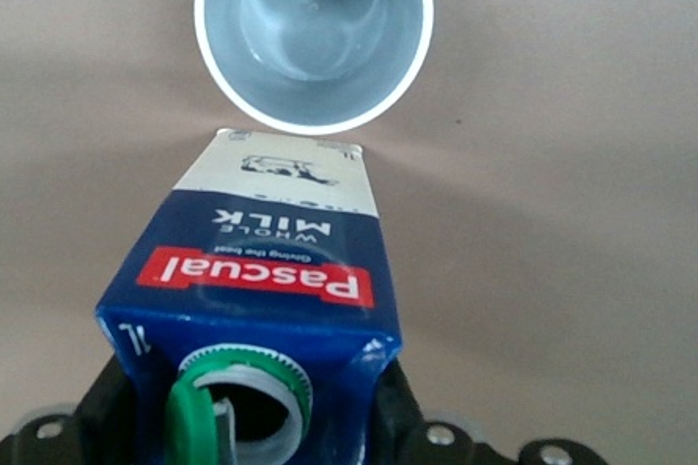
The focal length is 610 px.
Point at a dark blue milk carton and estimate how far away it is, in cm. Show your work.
Pixel: (247, 313)
Edge pixels: (107, 333), (398, 333)
Apparent size = 398 - 107 = 291 px
Actual size ~ 6.5 cm
Distance = focal length * actual size / apparent size = 610 * 6.5 / 291 = 13.6 cm
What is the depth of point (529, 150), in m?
0.32
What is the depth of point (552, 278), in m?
0.34
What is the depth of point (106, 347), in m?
0.36
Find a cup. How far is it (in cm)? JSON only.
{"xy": [313, 3], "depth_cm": 29.7}
